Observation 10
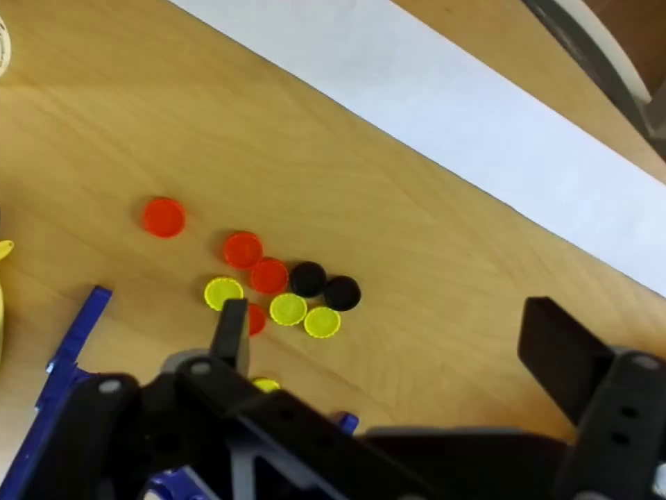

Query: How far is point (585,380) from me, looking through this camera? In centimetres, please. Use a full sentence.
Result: Point (585,380) sits 13.3 centimeters from the camera.
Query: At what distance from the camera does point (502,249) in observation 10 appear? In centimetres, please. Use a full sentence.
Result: The estimated depth of point (502,249) in observation 10 from the camera is 43.8 centimeters.
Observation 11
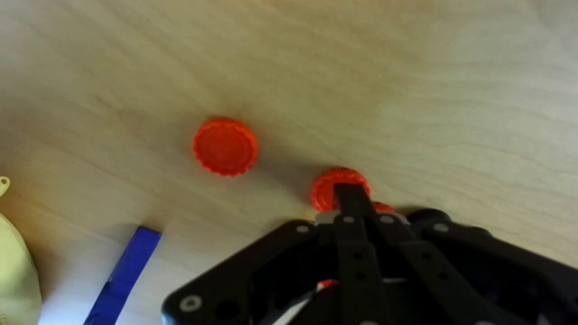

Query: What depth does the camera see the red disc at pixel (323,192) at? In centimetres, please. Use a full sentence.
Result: The camera is separated from the red disc at pixel (323,192) by 17.4 centimeters.
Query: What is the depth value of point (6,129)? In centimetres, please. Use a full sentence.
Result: The z-distance from the camera to point (6,129) is 16.8 centimeters.
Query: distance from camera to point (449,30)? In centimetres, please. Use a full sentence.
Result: Point (449,30) sits 13.3 centimeters from the camera.
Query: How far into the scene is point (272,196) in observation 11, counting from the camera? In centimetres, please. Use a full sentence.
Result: From where the picture was taken, point (272,196) in observation 11 is about 18.8 centimeters away.
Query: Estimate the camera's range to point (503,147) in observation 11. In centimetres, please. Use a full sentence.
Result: The camera is separated from point (503,147) in observation 11 by 16.4 centimeters.
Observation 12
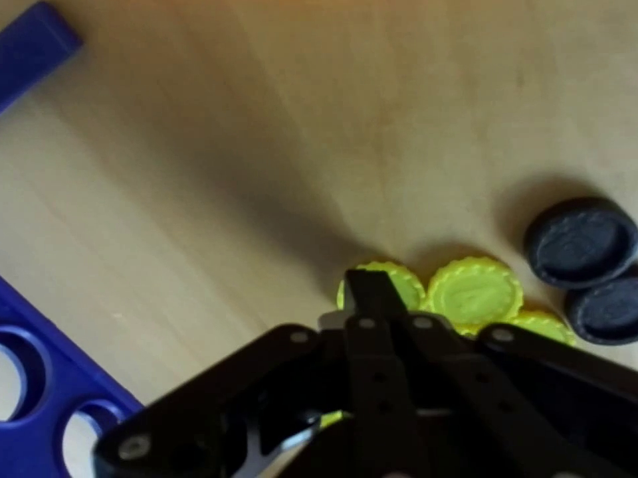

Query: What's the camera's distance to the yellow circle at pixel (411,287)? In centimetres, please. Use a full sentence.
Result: The distance from the camera to the yellow circle at pixel (411,287) is 17.4 centimeters.
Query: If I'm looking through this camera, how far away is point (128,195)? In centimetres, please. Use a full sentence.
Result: Point (128,195) appears at a camera distance of 16.8 centimeters.
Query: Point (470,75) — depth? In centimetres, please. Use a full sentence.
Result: Looking through the camera, point (470,75) is about 13.7 centimeters away.
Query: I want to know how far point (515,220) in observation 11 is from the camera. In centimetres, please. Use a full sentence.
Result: Along the camera's viewing axis, point (515,220) in observation 11 is 19.3 centimeters out.
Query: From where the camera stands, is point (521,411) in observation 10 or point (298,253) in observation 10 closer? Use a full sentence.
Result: Of the two, point (521,411) in observation 10 and point (298,253) in observation 10, the one nearest the camera is point (298,253) in observation 10.
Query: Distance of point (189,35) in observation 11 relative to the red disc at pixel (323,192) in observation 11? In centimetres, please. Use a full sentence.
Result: The vector from the red disc at pixel (323,192) in observation 11 to point (189,35) in observation 11 has a length of 9.7 centimeters.
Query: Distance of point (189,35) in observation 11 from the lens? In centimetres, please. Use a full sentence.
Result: Along the camera's viewing axis, point (189,35) in observation 11 is 13.7 centimeters out.
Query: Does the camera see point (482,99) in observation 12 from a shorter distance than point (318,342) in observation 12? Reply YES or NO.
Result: NO
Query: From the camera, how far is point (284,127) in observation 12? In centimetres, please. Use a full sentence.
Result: The distance between the lens and point (284,127) in observation 12 is 14.9 centimeters.
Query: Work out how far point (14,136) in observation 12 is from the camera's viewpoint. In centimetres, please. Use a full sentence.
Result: Looking through the camera, point (14,136) in observation 12 is about 15.9 centimeters away.
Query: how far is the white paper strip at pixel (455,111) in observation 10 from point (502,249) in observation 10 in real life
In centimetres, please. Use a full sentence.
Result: Measured point to point, point (502,249) in observation 10 and the white paper strip at pixel (455,111) in observation 10 are 12.7 centimeters apart.
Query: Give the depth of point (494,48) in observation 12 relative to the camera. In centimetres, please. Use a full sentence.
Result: The camera sees point (494,48) in observation 12 at a depth of 13.3 centimeters.
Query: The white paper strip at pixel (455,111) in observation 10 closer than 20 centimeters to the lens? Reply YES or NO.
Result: NO
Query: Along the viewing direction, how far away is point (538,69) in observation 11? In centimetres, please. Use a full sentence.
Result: Point (538,69) in observation 11 lies at roughly 14.1 centimeters from the camera.
